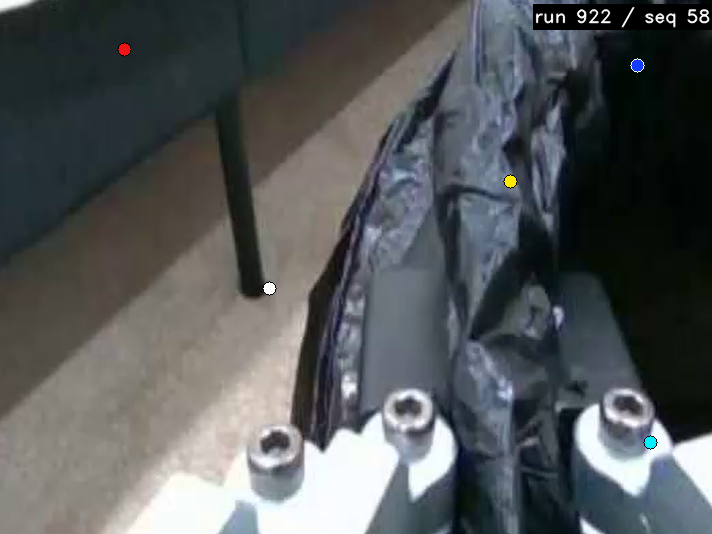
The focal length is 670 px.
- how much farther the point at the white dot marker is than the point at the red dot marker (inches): 10
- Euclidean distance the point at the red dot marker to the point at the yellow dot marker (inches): 16
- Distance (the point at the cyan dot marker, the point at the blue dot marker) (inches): 4
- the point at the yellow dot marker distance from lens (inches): 4
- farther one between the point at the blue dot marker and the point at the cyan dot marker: point at the blue dot marker
